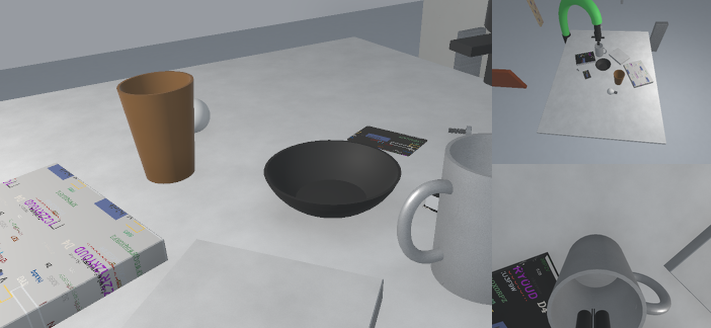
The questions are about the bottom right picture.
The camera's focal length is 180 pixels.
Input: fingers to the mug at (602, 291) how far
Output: 4.0 in
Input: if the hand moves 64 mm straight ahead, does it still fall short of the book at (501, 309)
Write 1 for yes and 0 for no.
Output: 1
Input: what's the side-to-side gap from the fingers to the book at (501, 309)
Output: 4.8 in to the left
